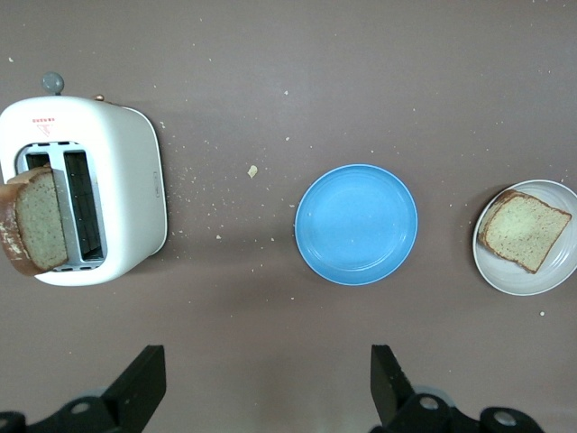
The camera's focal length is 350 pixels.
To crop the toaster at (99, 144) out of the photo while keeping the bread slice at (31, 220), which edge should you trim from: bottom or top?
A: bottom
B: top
B

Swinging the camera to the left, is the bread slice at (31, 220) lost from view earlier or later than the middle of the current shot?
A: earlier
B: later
B

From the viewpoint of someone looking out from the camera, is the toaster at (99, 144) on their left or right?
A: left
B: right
A

